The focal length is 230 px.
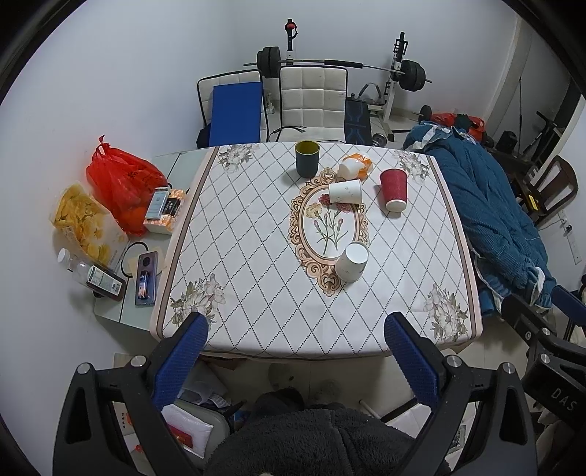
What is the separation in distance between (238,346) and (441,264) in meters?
0.585

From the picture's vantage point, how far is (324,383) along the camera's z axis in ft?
3.348

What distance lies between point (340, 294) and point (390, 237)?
223mm

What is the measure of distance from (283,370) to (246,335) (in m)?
0.707

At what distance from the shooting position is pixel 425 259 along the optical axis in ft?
1.819

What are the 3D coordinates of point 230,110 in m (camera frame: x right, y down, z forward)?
(-0.376, -0.808, 1.094)

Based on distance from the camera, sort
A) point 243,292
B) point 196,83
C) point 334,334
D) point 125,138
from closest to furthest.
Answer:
point 334,334, point 243,292, point 125,138, point 196,83

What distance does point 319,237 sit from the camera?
59.6cm

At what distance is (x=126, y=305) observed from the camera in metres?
0.514

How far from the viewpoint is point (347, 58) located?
1.585 meters

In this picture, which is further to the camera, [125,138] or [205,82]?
[205,82]

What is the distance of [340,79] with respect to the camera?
1035 millimetres

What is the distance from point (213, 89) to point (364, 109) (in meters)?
1.468

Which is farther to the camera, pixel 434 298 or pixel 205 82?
pixel 205 82

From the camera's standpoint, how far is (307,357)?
1.541 ft

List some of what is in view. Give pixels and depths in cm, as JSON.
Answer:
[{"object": "white diamond-pattern cloth", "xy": [256, 256], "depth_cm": 57.6}, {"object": "oval floral medallion", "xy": [328, 228], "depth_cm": 60.8}]

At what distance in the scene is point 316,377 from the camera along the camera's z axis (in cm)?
103.6

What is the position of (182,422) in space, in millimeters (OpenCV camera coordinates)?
(-404, 627, 548)
